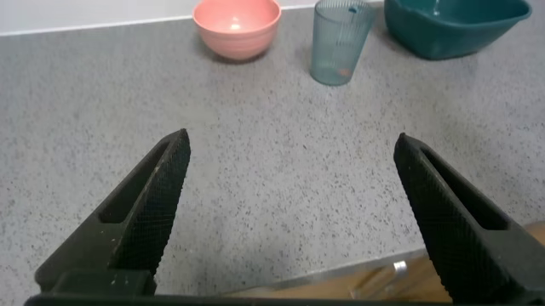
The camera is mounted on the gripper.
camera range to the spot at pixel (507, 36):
55 centimetres
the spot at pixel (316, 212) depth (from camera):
31 centimetres
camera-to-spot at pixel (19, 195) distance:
32 centimetres
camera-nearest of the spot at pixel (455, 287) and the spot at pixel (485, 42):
the spot at pixel (455, 287)
